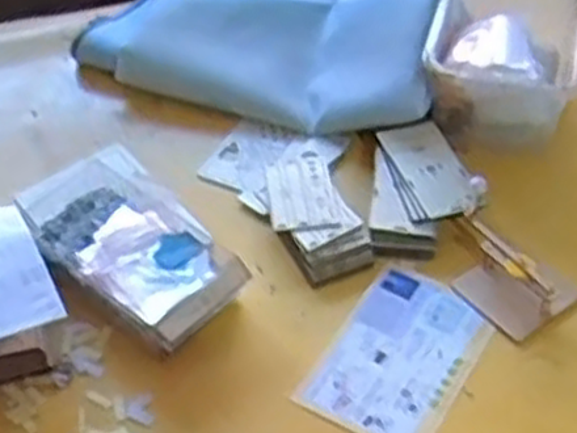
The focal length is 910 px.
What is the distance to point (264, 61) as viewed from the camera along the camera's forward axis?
1261mm

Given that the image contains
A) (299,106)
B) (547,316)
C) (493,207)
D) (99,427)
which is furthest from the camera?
(299,106)

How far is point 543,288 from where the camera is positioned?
93.2 cm

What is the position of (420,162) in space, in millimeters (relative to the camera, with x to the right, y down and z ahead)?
(156, -64, 1085)

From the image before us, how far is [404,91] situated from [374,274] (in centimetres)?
23.7

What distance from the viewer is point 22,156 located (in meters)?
1.170

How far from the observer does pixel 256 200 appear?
1055 millimetres

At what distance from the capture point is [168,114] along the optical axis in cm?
121.0

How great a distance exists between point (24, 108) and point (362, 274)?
1.749 feet

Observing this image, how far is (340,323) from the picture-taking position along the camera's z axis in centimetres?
95.2

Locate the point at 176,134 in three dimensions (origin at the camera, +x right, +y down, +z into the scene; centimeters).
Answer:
(-14.5, -10.5, 118.5)

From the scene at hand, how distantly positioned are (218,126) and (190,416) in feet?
1.453

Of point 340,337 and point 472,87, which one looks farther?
point 472,87

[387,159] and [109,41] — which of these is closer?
[387,159]

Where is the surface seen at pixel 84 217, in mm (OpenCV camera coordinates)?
(-224, 1, 1004)

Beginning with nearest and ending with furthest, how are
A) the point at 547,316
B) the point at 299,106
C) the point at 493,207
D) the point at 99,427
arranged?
the point at 99,427, the point at 547,316, the point at 493,207, the point at 299,106

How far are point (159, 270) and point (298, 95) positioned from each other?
39.9cm

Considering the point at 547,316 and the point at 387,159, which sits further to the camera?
the point at 387,159

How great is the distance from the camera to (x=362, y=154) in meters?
1.152

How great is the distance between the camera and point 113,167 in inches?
41.15

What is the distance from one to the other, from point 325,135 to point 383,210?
0.539 ft

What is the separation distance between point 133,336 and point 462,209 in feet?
1.262

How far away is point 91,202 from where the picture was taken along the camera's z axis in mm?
1026
